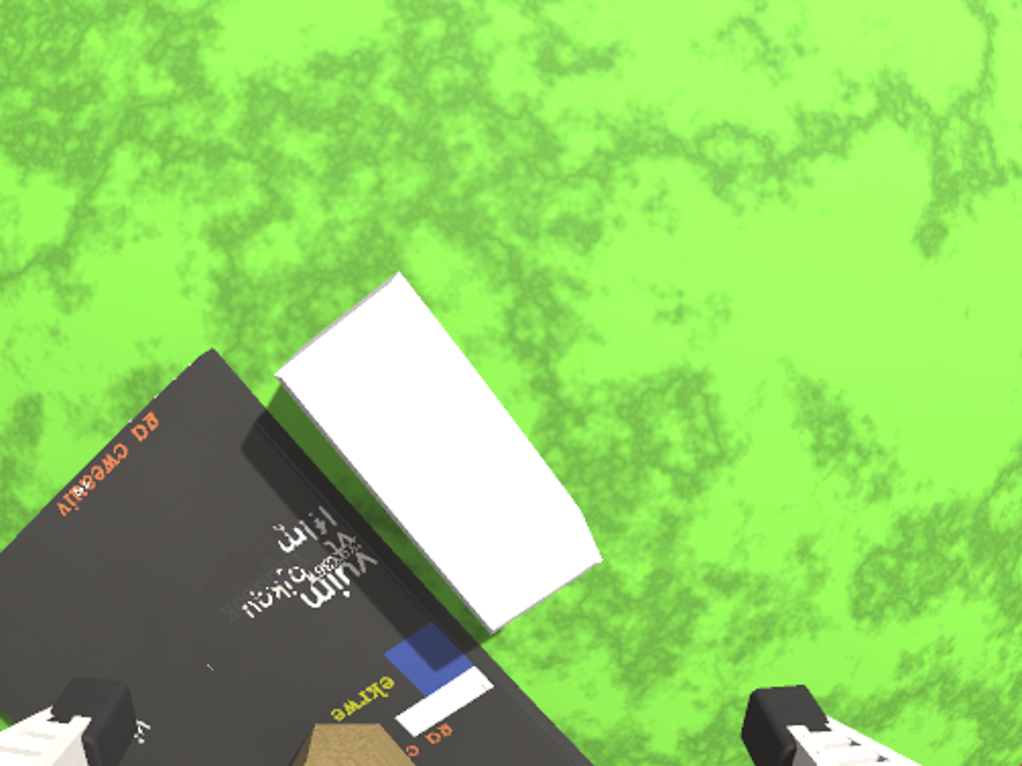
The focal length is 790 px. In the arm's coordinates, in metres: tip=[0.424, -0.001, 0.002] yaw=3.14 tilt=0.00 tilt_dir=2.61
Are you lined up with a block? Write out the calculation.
Block: pixel (441, 454)
Where the gripper would land: (440, 532)
Offset right in the picture ~ 0.000 m
Offset up in the picture ~ 0.018 m
Picture right, in the arm's axes = (cos(yaw), sin(yaw)) = (cos(3.14), sin(3.14)) = (-1.000, 0.002)
Picture up, in the arm's axes = (-sin(yaw), cos(yaw)) = (-0.002, -1.000)
Move = offset right * picture right + offset up * picture up = 0.000 * (-1.000, 0.002) + 0.018 * (-0.002, -1.000) = (0.000, -0.018) m
Goal = tip + move = (0.424, -0.001) + (0.000, -0.018) = (0.424, -0.019) m
Distance to move = sqrt(0.000**2 + (-0.018)**2) = 0.018 m
Lined up (within 0.02 m)? 0.018 < 0.02, so yes
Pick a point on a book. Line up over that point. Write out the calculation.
Book: pixel (265, 657)
Where the gripper would land: (440, 532)
Offset right in the picture ~ -0.048 m
Offset up in the picture ~ -0.048 m
Picture right, in the arm's axes = (cos(yaw), sin(yaw)) = (cos(3.14), sin(3.14)) = (-1.000, 0.002)
Picture up, in the arm's axes = (-sin(yaw), cos(yaw)) = (-0.002, -1.000)
Move = offset right * picture right + offset up * picture up = -0.048 * (-1.000, 0.002) + (-0.048) * (-0.002, -1.000) = (0.048, 0.048) m
Goal = tip + move = (0.424, -0.001) + (0.048, 0.048) = (0.472, 0.047) m
Distance to move = sqrt(0.048**2 + 0.048**2) = 0.068 m
Lined up already (within 0.02 m)? 0.068 >= 0.02, so no
